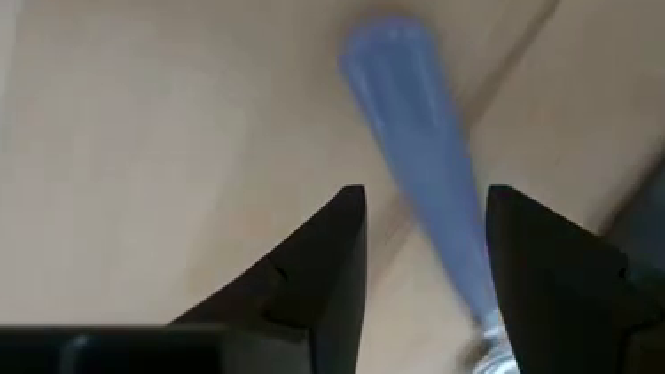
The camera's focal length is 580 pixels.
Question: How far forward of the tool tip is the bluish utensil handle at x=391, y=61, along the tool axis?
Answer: About 1.3 centimetres.

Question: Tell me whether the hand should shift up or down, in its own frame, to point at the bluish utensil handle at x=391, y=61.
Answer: Up.

